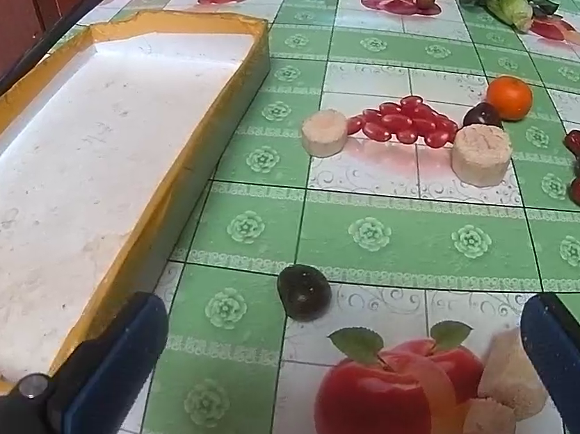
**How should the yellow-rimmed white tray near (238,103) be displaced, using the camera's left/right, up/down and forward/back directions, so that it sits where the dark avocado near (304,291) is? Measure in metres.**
right 0.050; down 0.097; back 0.085

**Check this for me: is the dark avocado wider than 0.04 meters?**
no

